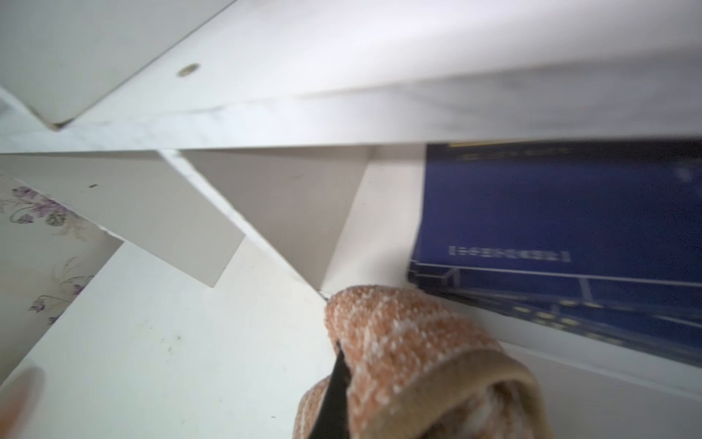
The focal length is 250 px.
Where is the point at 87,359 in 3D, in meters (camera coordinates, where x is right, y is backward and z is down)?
(-0.382, -0.355, 0.190)

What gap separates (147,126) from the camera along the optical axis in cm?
7.5

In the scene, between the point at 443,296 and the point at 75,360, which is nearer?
the point at 443,296

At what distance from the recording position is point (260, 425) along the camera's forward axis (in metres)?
0.241

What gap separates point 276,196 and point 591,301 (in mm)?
143

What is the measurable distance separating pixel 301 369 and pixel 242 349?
8.4 centimetres

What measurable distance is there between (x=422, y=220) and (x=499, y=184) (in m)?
0.047

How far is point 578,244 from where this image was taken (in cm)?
11.1

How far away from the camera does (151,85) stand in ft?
0.300

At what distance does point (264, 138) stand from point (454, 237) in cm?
10.5

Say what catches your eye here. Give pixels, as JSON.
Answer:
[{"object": "cloth", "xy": [398, 342]}]

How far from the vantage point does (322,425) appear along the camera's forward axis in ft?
0.194

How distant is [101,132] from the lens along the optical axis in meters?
0.086

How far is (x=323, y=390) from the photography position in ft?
0.307

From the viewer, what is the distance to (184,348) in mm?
317

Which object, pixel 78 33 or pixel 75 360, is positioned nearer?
pixel 78 33

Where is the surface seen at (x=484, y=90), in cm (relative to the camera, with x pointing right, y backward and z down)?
(2.0, -3.8, -1.8)

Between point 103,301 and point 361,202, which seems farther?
point 103,301
